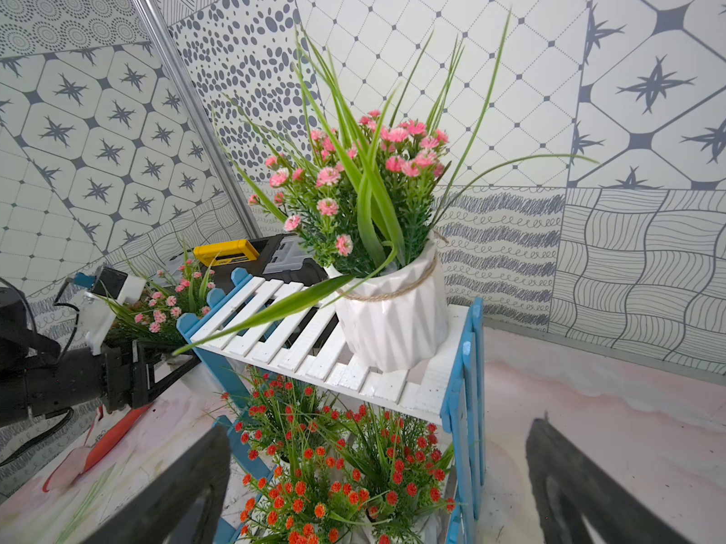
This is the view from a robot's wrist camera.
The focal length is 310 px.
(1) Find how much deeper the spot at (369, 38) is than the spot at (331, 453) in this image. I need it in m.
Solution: roughly 0.131 m
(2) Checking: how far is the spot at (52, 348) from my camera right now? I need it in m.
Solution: roughly 0.326 m
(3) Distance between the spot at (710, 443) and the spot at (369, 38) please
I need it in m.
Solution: roughly 0.694 m
